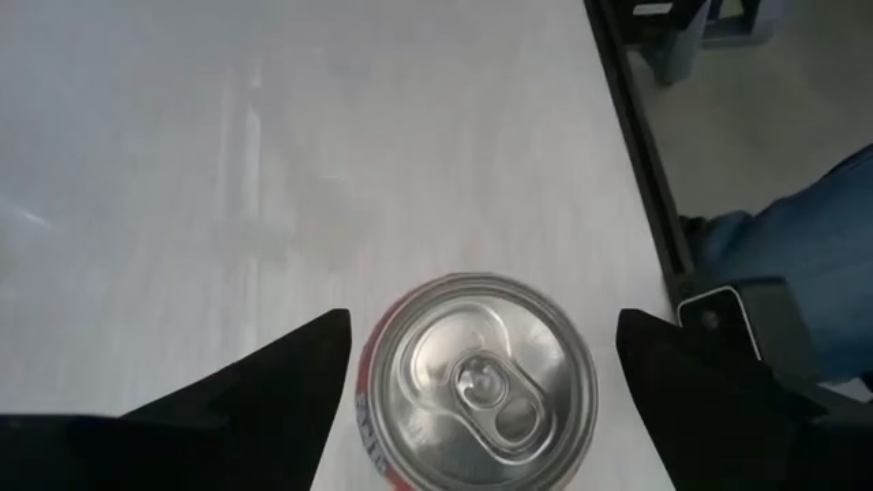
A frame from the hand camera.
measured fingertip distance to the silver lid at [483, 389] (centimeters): 1.5
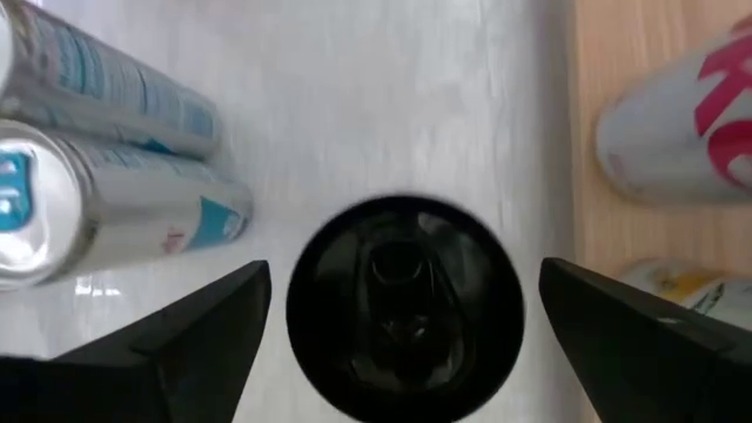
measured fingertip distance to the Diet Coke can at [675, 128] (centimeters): 11.0
